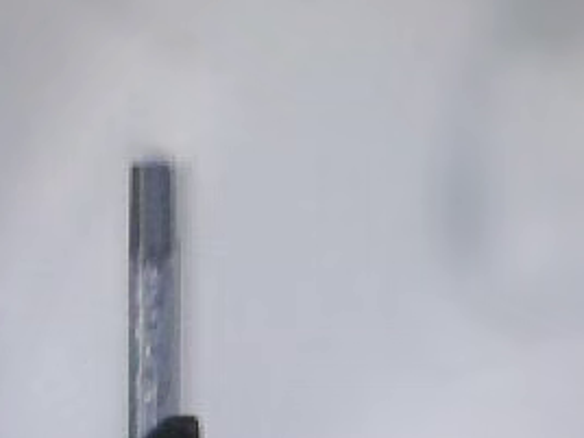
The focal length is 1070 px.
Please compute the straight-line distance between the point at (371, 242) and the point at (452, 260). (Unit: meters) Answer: roughly 0.027m
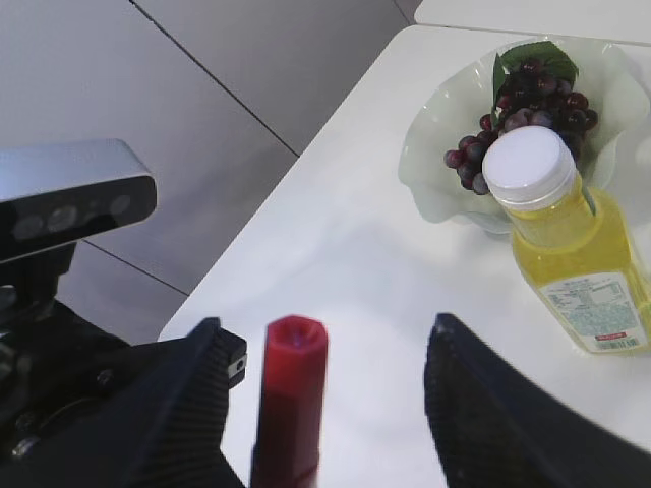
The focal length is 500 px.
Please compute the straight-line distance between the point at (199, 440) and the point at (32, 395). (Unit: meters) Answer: roughly 0.109m
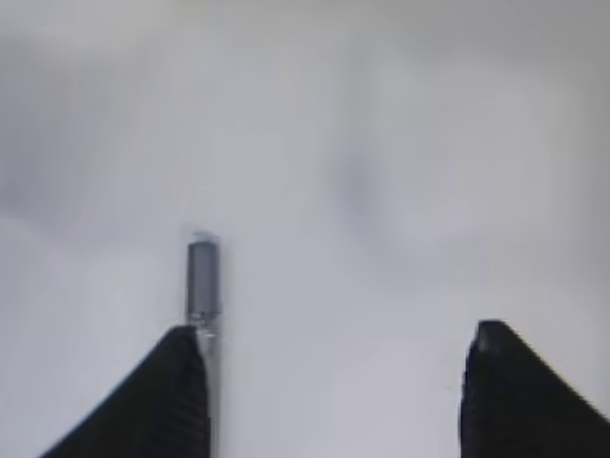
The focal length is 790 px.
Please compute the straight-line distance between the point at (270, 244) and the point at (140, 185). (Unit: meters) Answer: roughly 0.065m
